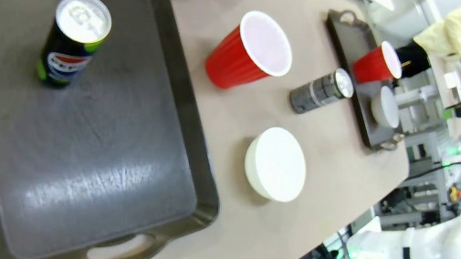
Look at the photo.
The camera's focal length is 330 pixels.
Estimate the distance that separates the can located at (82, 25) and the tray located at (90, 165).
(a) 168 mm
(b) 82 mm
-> a
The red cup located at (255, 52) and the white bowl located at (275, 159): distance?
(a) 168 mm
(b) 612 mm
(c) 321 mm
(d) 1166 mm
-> a
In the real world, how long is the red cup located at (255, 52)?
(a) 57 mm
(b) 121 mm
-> b
